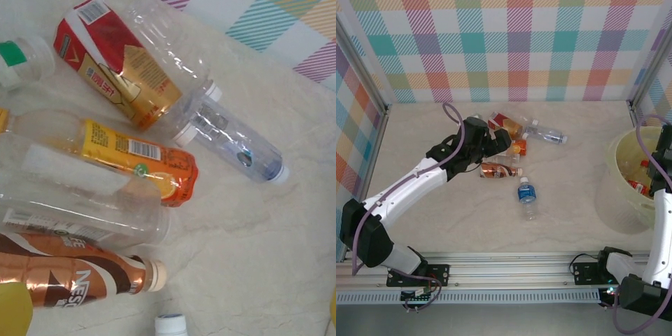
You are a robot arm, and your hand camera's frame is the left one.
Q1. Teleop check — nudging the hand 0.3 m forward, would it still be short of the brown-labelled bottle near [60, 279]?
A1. no

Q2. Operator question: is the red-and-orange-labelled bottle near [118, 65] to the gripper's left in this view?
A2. yes

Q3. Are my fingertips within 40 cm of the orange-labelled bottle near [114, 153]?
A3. yes

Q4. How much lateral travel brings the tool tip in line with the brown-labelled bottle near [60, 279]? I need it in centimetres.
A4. It's 9 cm to the left.

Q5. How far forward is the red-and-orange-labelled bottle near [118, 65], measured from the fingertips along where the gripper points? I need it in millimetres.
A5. Looks like 261 mm.

